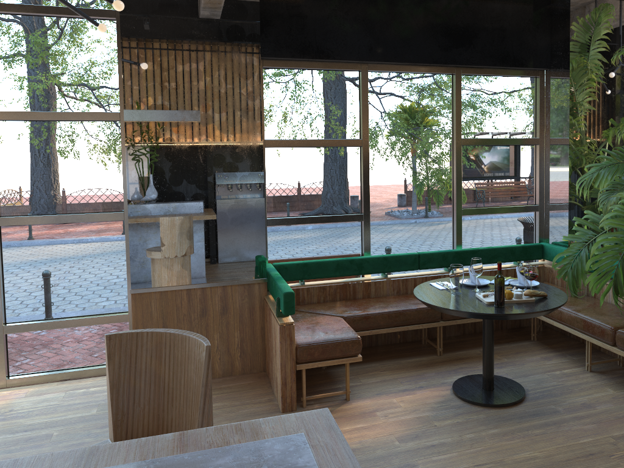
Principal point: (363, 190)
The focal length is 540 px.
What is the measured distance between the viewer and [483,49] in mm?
5274

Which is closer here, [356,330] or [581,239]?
[356,330]

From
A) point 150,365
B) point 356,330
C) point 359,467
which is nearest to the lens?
point 359,467

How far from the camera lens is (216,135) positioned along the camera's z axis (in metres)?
4.26

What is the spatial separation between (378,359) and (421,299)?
3.80 ft

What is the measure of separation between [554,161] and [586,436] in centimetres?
287

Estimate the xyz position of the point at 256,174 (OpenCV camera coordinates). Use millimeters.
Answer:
(-863, -131, 4375)

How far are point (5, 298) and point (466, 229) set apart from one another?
4075 mm

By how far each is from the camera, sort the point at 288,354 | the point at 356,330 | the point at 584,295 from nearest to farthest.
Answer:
the point at 288,354, the point at 356,330, the point at 584,295

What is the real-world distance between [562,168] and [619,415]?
8.16 ft

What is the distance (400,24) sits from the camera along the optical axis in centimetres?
499

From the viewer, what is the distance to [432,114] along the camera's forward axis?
17.4 feet

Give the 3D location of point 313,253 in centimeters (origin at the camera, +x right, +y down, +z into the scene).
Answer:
(-46, 58, 501)

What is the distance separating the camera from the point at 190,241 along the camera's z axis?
13.9 feet

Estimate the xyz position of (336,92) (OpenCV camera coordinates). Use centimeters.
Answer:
(-26, -90, 499)

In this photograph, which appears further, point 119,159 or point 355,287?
point 355,287

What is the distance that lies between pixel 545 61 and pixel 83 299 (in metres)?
4.80

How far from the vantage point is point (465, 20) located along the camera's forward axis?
5.20 metres

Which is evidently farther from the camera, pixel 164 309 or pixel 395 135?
pixel 395 135

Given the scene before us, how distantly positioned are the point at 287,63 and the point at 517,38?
7.57 ft

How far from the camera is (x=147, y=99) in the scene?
4.09 meters

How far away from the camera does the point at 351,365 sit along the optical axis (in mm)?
4570

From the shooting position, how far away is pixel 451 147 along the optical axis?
17.7 feet
